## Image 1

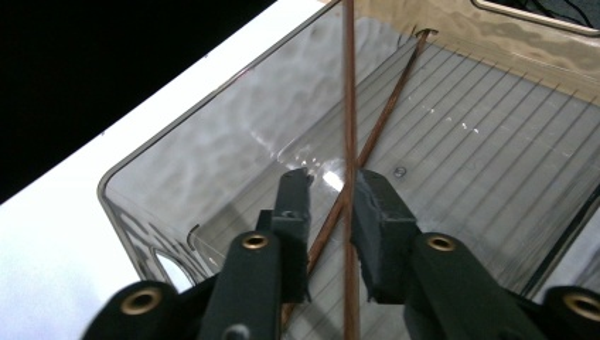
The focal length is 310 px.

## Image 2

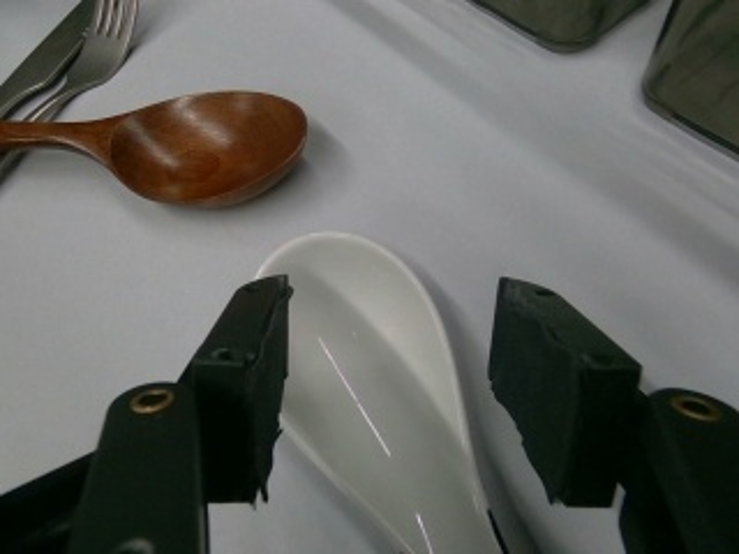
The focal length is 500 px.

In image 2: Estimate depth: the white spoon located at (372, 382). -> Maybe 0.104 meters.
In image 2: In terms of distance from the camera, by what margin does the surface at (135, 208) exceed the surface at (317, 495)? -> Estimated 0.046 meters.
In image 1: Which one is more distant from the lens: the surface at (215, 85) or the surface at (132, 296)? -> The surface at (215, 85).
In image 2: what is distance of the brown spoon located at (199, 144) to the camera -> I'd say 0.144 meters.
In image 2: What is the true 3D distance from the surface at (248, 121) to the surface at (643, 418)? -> I'd say 0.122 meters.
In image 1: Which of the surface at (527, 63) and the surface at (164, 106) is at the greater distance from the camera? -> That's the surface at (164, 106).
